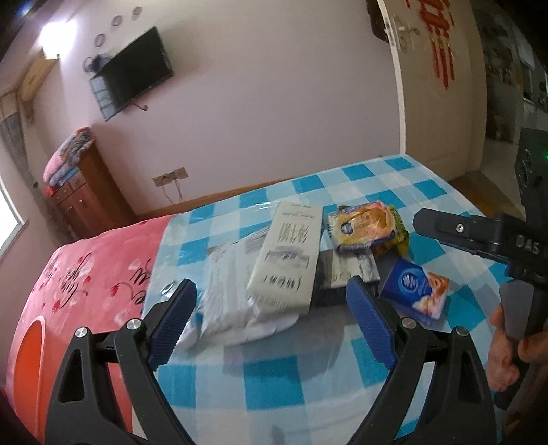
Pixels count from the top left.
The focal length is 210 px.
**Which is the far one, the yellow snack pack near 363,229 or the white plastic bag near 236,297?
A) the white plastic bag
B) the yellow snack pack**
B) the yellow snack pack

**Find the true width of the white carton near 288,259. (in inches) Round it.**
2 inches

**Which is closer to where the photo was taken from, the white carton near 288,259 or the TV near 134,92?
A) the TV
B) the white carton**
B) the white carton

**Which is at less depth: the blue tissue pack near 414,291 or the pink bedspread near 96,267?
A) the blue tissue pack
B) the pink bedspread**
A) the blue tissue pack

